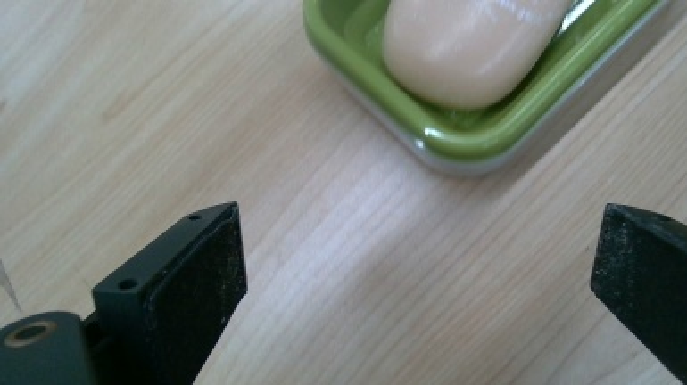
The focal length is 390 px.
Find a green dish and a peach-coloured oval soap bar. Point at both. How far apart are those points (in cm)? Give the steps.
Green dish: pixel (471, 136), depth: about 12.0 cm
Peach-coloured oval soap bar: pixel (463, 45), depth: about 12.4 cm
Difference in the image plane: about 3.0 cm
Depth difference = 12.4 - 12.0 = 0.4 cm
Straight-line distance = sqrt(difference in the image plane^2 + depth difference^2) = sqrt(3.0^2 + 0.4^2) = 3.0 cm
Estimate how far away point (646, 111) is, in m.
0.143
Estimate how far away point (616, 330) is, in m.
0.136
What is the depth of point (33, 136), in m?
0.197
